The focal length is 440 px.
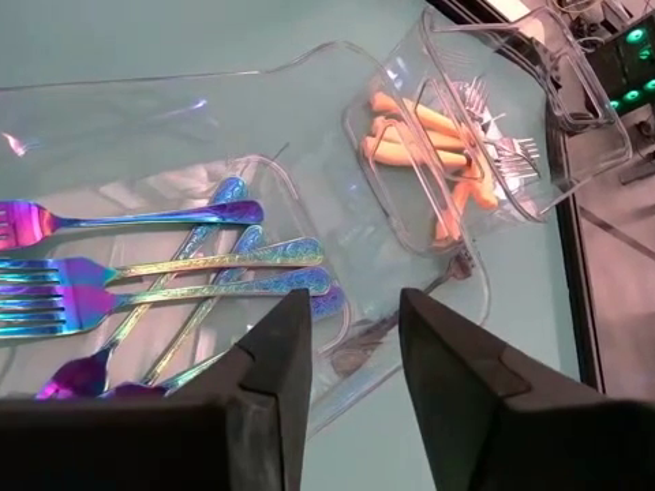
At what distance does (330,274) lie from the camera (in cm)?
31.7

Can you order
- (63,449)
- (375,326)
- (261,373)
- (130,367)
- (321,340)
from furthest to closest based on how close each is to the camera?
(375,326) > (321,340) > (130,367) > (261,373) > (63,449)

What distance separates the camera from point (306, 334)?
87mm

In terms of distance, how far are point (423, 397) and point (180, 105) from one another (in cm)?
26.9

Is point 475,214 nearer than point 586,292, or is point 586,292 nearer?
point 475,214

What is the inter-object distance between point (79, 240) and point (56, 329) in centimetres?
4.9

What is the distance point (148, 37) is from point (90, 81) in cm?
5.8

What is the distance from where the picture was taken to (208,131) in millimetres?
300

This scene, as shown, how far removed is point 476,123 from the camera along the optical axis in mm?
487

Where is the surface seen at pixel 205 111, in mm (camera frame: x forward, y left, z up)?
(305, 85, 94)

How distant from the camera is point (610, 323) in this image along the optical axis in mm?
2328

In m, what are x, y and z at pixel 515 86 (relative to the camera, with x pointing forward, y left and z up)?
(0.575, -0.241, 0.204)

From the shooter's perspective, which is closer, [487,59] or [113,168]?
[113,168]

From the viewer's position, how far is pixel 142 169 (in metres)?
0.265

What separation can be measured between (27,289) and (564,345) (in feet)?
1.527

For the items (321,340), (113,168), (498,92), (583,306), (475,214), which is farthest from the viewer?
(498,92)

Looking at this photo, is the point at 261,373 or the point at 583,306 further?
the point at 583,306

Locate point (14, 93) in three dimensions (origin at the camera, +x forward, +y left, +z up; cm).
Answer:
(23.8, 17.5, 8.5)

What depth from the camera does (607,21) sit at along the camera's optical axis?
144.56 inches

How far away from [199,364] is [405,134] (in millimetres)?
275

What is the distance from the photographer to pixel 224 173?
0.296 metres

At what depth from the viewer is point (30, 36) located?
10.00 inches

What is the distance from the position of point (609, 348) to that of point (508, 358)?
2.582m
